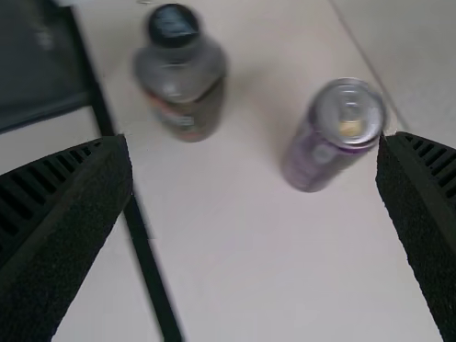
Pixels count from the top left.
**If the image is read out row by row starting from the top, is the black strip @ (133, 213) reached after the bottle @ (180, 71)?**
yes

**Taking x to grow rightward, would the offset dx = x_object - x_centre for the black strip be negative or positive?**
negative

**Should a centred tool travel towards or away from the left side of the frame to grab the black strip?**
towards

